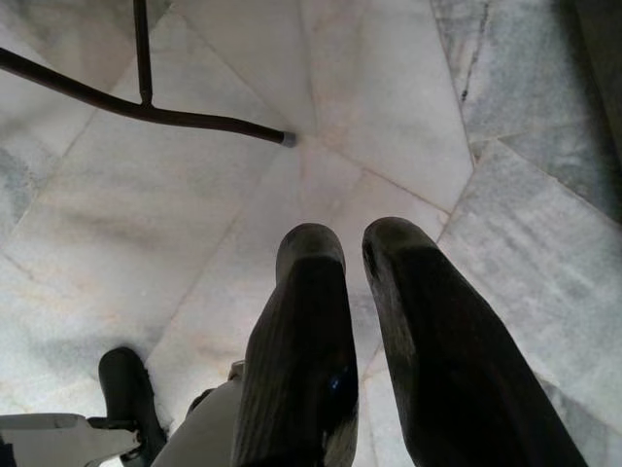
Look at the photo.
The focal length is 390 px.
How far from the camera would you say pixel 187,382 is?
639 mm
Need depth of pixel 120,231 from the camera.
672 mm
So how far away from us is pixel 596,380 in this picture?
657 mm
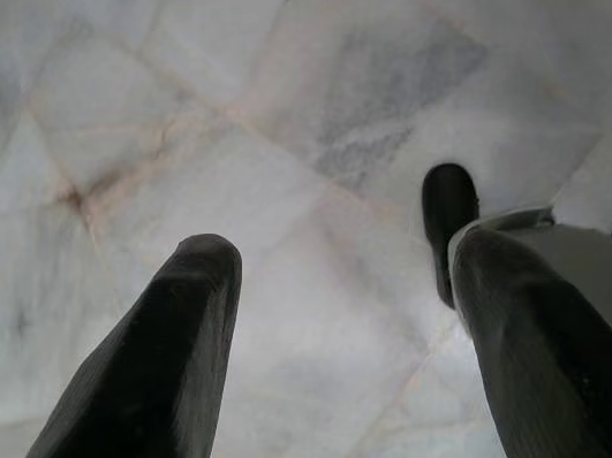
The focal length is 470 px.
How far from the camera would you say pixel 114,277 is?
692 mm
Need depth of pixel 360,415 from the camera.
667 mm
So how far away from us is pixel 433,73 in this picture?
597 mm
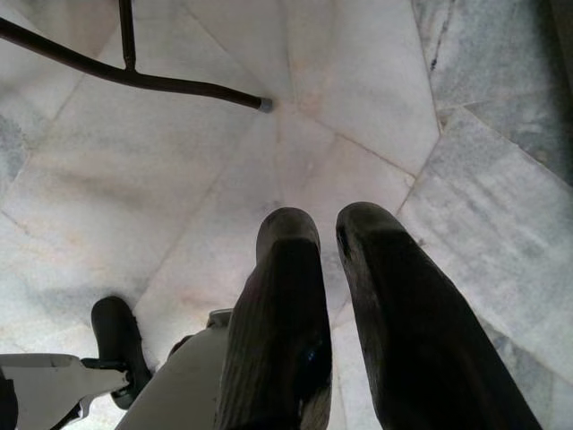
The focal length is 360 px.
How far from the camera would you say pixel 167,187 is?
665 mm
Need depth of pixel 35,266 from the camera.
656 mm
So how far away from us is pixel 57,133 in this picture?
675 mm
